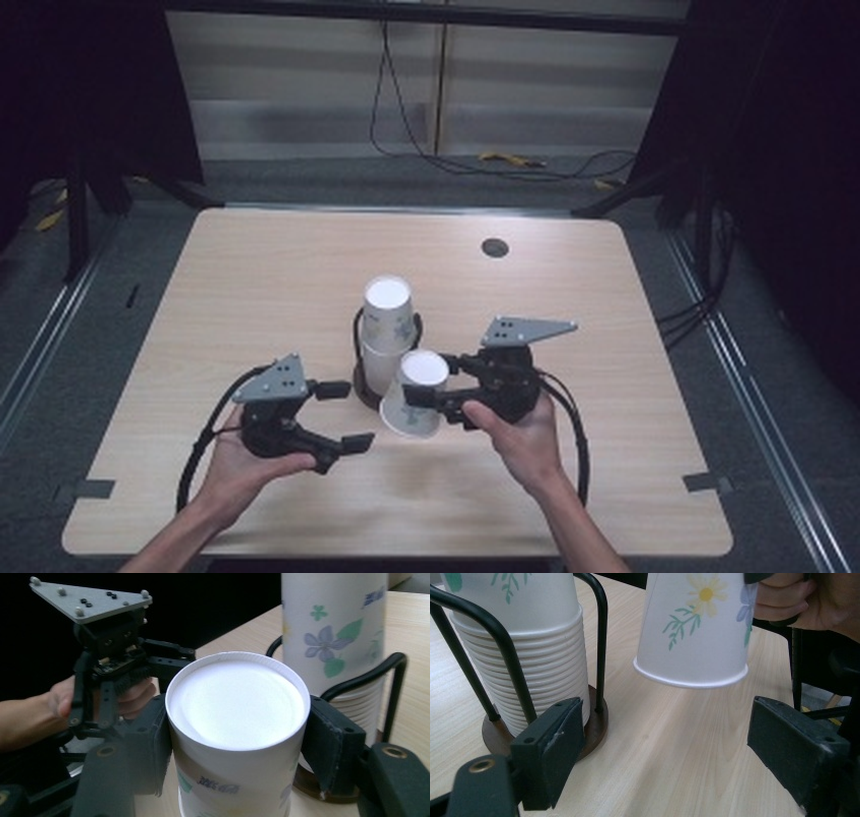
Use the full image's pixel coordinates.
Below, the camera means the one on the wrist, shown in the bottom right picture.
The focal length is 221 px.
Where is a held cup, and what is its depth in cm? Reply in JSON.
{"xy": [694, 629], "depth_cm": 10.6}
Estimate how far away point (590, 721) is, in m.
0.204
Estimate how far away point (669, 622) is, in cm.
10.8
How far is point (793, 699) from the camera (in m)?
0.311
